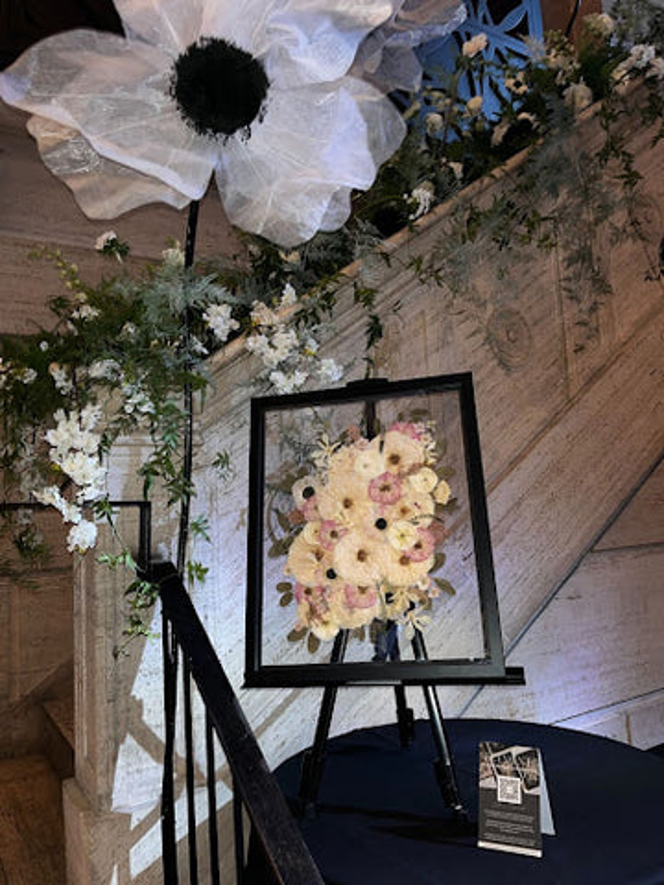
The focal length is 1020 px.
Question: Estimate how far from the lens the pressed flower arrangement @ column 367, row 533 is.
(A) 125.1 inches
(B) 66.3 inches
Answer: (B) 66.3 inches

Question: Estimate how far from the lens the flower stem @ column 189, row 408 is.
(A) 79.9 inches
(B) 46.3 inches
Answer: (A) 79.9 inches

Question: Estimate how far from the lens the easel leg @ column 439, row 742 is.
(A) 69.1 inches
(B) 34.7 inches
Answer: (A) 69.1 inches

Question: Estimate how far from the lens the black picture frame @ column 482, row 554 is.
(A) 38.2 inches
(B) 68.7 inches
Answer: (B) 68.7 inches

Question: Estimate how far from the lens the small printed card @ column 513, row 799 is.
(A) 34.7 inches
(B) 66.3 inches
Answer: (B) 66.3 inches

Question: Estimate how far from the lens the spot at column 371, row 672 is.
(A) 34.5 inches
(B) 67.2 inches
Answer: (B) 67.2 inches

